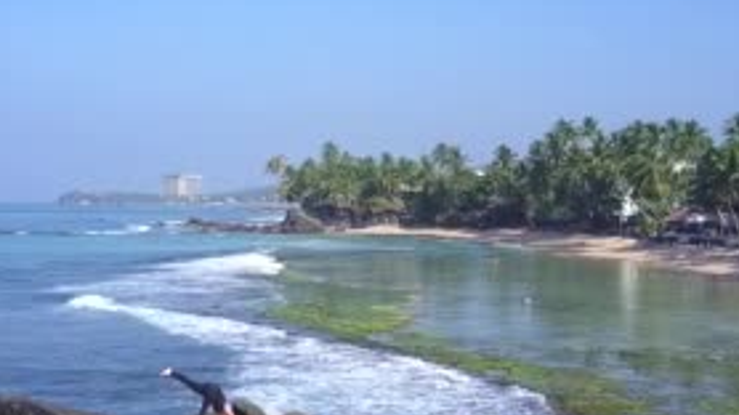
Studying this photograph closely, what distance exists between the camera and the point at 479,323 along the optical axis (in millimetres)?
59369

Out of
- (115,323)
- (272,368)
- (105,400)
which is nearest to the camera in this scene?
(105,400)

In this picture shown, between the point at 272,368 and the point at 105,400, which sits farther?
the point at 272,368

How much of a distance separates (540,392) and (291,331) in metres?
17.6

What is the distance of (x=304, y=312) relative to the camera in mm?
62483

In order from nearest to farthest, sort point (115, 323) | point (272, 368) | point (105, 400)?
point (105, 400)
point (272, 368)
point (115, 323)

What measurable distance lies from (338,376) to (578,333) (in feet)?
55.9

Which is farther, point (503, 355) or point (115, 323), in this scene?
point (115, 323)

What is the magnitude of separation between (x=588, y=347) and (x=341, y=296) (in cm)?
2384

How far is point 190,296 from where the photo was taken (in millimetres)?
72871

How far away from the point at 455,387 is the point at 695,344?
16508 millimetres

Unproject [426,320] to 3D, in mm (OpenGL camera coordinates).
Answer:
(2628, -5257, -60346)

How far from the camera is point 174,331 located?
54418 mm

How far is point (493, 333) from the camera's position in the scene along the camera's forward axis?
55.1m

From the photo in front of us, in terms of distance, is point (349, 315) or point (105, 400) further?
point (349, 315)

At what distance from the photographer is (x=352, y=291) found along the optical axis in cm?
7678

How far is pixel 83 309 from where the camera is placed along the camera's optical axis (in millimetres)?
63069

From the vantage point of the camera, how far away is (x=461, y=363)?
45.7 m

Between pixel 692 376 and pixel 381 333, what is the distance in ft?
47.7

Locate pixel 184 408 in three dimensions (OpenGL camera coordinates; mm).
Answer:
(-5143, -5592, -35730)

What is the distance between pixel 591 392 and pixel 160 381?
1328 centimetres

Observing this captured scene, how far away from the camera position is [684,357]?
48480 mm

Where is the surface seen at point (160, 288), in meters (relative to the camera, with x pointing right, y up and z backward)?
(-12.85, -5.00, -79.03)
